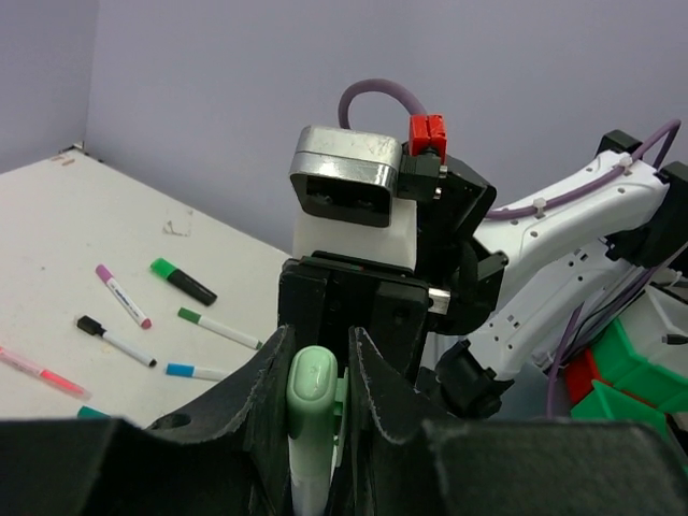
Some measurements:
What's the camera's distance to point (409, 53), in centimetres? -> around 65.2cm
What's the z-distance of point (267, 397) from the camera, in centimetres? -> around 8.5cm
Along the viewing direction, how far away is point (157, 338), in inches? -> around 20.9in
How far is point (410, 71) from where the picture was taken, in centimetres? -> around 66.4cm
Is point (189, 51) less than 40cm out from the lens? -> no
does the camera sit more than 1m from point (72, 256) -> no
